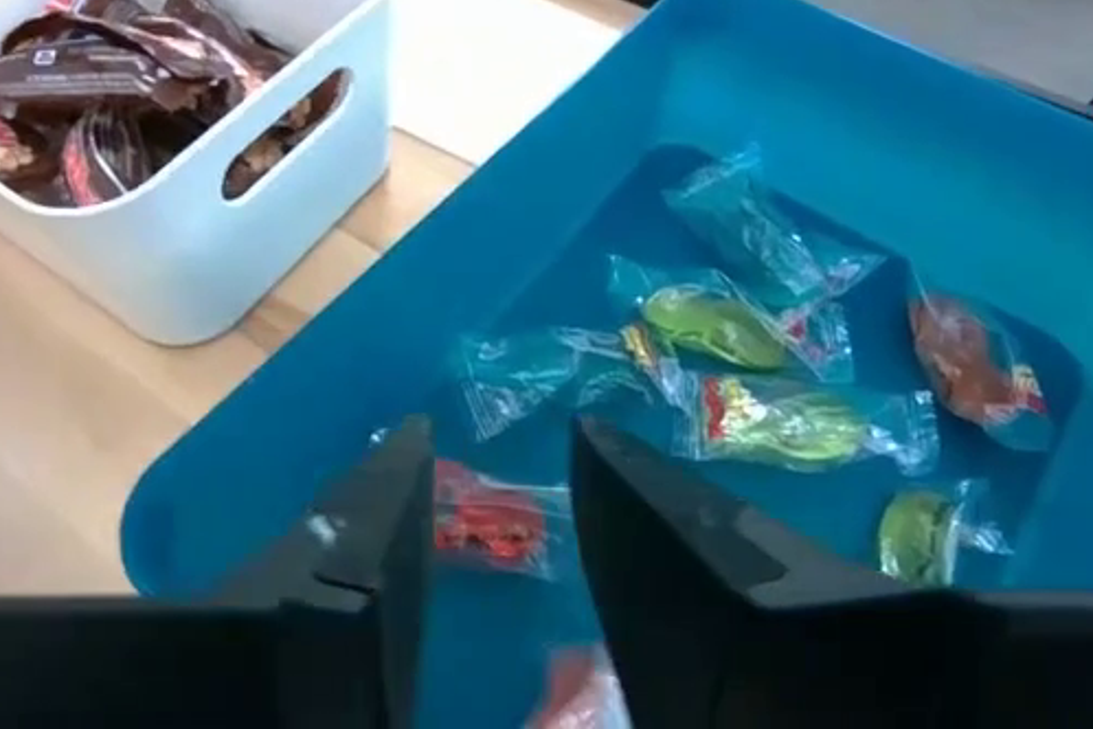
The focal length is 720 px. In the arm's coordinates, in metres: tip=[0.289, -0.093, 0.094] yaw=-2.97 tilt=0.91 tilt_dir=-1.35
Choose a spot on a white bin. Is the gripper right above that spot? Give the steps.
White bin: pixel (174, 255)
Spot straight below the gripper: (511, 592)
Offset right in the picture ≈ -0.092 m
Offset up in the picture ≈ 0.080 m
Picture right, in the arm's axes = (cos(yaw), sin(yaw)) = (cos(-2.97), sin(-2.97)) = (-0.985, -0.171)
Picture up, in the arm's axes = (-sin(yaw), cos(yaw)) = (0.171, -0.985)
Move = offset right × picture right + offset up × picture up = -0.092 × (-0.985, -0.171) + 0.080 × (0.171, -0.985) = (0.104, -0.063) m
New position = tip + move = (0.289, -0.093) + (0.104, -0.063) = (0.393, -0.156) m
Length of the move = √(0.104² + (-0.063)²) = 0.122 m
Lined up (within 0.02 m)? 0.122 ≥ 0.02, so no
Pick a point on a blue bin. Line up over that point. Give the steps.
Blue bin: pixel (925, 159)
Spot straight below the gripper: (511, 592)
Offset right in the picture ≈ 0.141 m
Offset up in the picture ≈ 0.131 m
Picture right, in the arm's axes = (cos(yaw), sin(yaw)) = (cos(-2.97), sin(-2.97)) = (-0.985, -0.171)
Picture up, in the arm's axes = (-sin(yaw), cos(yaw)) = (0.171, -0.985)
Move = offset right × picture right + offset up × picture up = 0.141 × (-0.985, -0.171) + 0.131 × (0.171, -0.985) = (-0.116, -0.153) m
New position = tip + move = (0.289, -0.093) + (-0.116, -0.153) = (0.173, -0.246) m
Length of the move = √((-0.116)² + (-0.153)²) = 0.192 m
Already lined up (within 0.02 m)? 0.192 ≥ 0.02, so no
